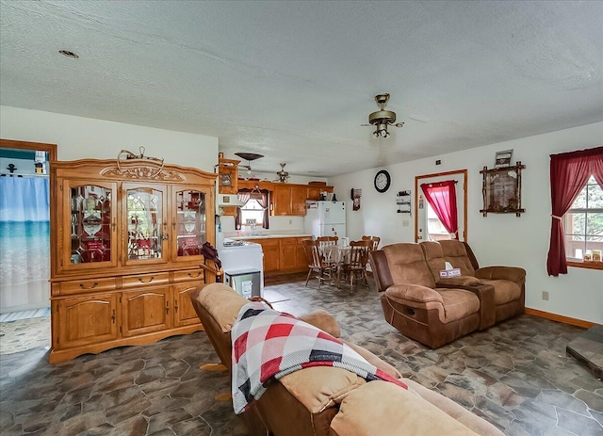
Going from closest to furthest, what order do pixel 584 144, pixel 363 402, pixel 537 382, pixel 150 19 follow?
pixel 363 402
pixel 150 19
pixel 537 382
pixel 584 144

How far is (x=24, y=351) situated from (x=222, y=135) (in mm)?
3274

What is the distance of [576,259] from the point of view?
374 cm

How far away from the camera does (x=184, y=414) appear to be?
2.07 meters

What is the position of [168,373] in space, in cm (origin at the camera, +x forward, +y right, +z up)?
(261, -121, -141)

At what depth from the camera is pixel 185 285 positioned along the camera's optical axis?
342 cm

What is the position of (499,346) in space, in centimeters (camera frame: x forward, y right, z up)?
(312, 214, -139)

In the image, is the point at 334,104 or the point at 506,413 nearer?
the point at 506,413

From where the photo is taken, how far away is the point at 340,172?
24.5 feet

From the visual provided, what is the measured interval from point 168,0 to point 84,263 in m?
2.66

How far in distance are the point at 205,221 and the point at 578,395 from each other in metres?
3.88

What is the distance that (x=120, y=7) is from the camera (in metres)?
1.51

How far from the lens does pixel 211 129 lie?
3645mm

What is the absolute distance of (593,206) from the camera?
3611mm

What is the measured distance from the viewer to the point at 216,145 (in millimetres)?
4012

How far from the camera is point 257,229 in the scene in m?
7.45

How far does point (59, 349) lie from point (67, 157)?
6.47ft

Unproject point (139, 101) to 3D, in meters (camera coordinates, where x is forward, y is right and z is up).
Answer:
(2.73, -1.53, 1.11)

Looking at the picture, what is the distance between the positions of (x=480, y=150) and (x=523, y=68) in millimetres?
2758

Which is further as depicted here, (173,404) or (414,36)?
(173,404)

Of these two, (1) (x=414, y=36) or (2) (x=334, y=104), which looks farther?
(2) (x=334, y=104)

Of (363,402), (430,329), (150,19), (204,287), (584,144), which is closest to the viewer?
(363,402)

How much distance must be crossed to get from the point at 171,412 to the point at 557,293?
472 cm
